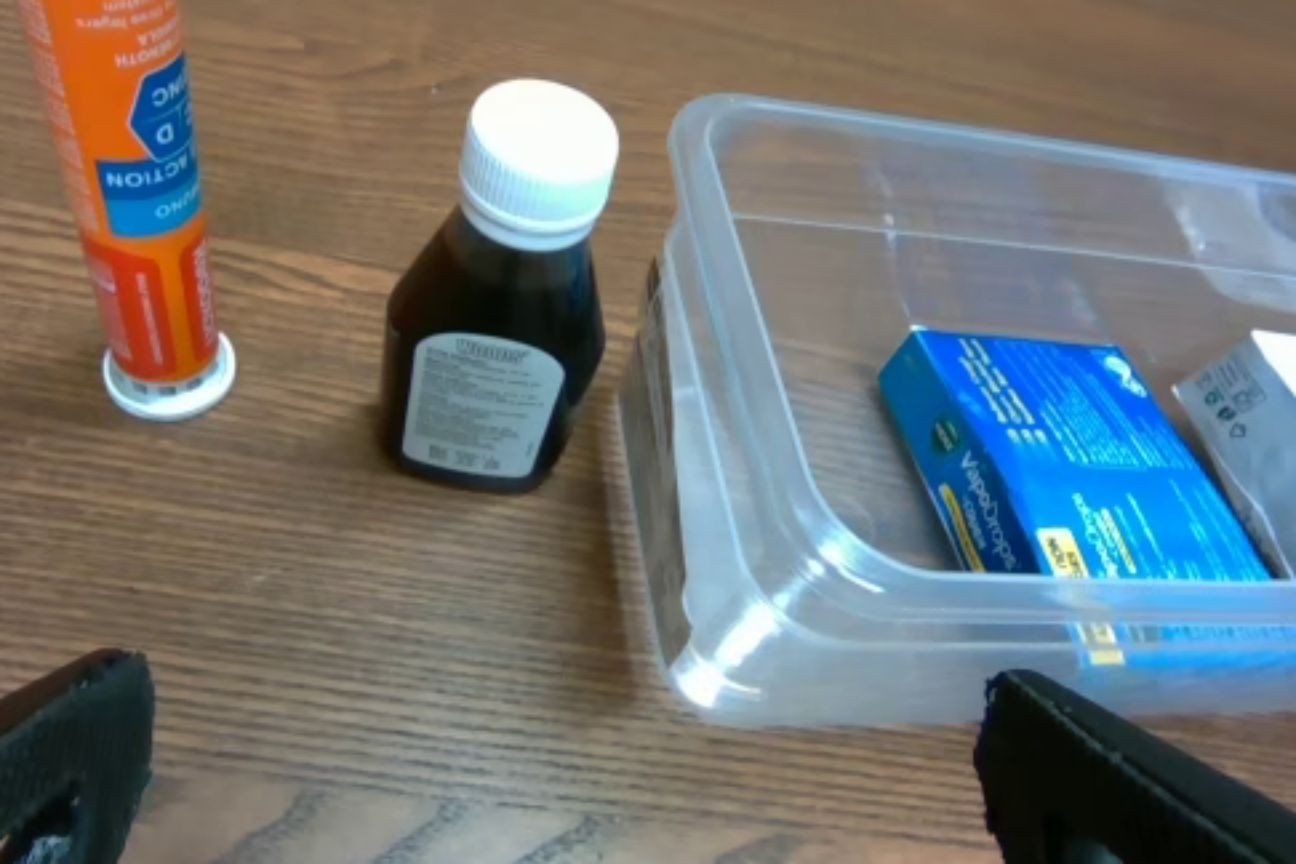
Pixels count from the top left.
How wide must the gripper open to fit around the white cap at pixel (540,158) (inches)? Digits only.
1.1
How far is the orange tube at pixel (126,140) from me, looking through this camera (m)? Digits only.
0.166
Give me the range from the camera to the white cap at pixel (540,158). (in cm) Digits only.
15.9
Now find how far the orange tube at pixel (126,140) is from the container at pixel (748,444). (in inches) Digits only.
5.2
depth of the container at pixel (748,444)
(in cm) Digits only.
15.2
